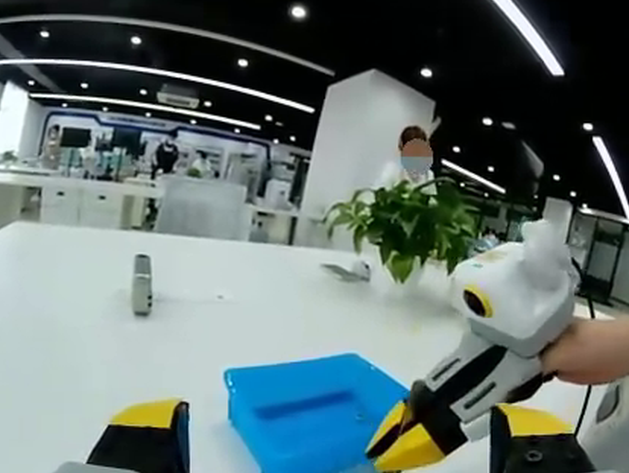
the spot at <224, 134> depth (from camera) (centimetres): 504.0
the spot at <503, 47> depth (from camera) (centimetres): 210.5
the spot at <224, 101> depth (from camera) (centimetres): 493.7
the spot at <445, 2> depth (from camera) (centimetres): 185.0
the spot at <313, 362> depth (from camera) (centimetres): 32.5
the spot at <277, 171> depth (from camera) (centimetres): 494.7
